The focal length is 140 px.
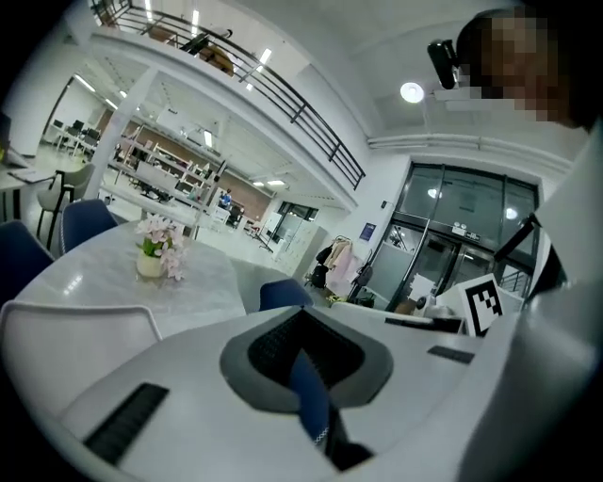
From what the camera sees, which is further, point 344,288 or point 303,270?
point 303,270

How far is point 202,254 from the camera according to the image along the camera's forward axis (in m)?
0.728

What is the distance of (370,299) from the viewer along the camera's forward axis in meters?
2.985

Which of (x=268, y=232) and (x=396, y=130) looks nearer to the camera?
(x=396, y=130)

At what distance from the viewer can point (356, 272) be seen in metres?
2.819

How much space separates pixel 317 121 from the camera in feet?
9.116

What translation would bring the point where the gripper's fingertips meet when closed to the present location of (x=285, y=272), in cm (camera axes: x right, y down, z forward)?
(-53.5, 104.0, 435.5)

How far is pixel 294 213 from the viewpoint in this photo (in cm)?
610.9

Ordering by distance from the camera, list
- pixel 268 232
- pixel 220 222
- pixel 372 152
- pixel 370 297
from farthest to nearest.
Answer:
1. pixel 268 232
2. pixel 220 222
3. pixel 372 152
4. pixel 370 297

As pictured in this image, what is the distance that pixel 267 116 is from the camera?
197.3 cm

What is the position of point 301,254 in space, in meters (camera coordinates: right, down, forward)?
(-0.013, 0.488, 4.268)

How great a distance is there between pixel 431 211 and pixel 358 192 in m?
2.115

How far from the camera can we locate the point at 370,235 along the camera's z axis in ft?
11.043

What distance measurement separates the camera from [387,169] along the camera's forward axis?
360.9 centimetres

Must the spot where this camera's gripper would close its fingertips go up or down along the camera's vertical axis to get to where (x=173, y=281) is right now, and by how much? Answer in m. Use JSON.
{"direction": "down", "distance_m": 0.109}

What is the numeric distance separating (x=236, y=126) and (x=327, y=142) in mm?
2214

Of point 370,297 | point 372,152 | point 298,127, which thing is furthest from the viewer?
point 372,152

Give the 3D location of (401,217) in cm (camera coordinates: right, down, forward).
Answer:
(255.8, -52.7, 317.4)

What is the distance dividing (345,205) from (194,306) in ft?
13.204

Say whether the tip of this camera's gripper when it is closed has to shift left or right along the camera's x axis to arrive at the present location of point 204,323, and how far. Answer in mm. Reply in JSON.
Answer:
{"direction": "left", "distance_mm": 303}

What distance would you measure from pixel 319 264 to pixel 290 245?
1.507m

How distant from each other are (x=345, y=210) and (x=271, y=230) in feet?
10.493

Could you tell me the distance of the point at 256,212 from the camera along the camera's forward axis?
6539 millimetres

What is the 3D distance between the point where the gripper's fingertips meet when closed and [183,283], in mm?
578

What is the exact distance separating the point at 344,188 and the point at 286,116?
2.195 metres

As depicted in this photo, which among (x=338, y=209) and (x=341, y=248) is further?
(x=338, y=209)

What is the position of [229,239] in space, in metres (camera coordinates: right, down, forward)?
(-2.576, 0.038, 4.774)
